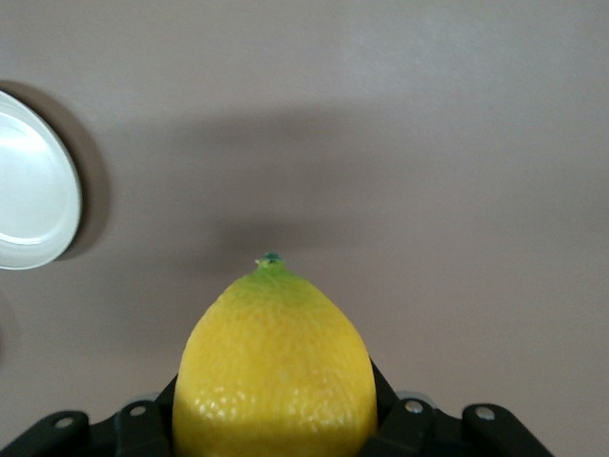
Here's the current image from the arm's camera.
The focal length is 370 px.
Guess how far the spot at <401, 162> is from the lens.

13.7 inches

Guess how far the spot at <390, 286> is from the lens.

15.4 inches

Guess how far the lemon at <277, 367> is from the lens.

3.7 inches

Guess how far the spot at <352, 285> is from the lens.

15.5 inches

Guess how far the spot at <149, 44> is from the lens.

13.3 inches

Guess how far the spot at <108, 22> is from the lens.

13.3 inches

